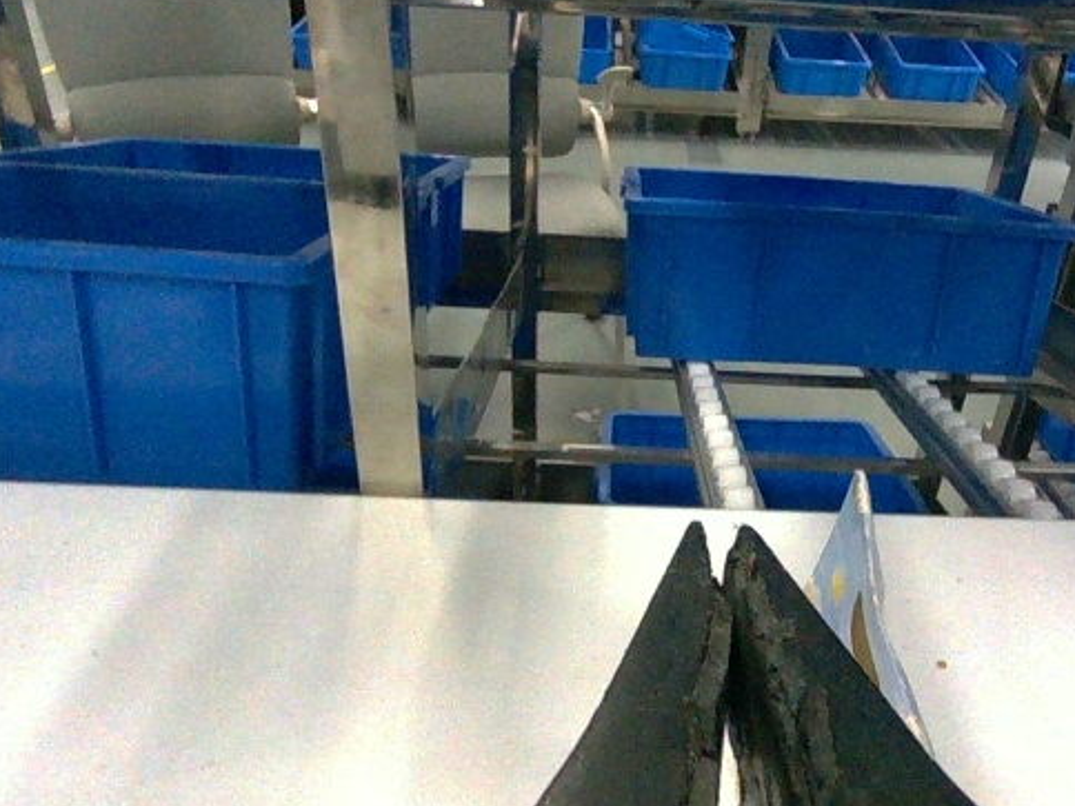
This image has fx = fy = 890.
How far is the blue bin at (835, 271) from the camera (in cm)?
92.5
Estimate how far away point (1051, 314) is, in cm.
105.4
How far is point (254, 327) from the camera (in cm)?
54.8
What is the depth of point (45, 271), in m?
0.531
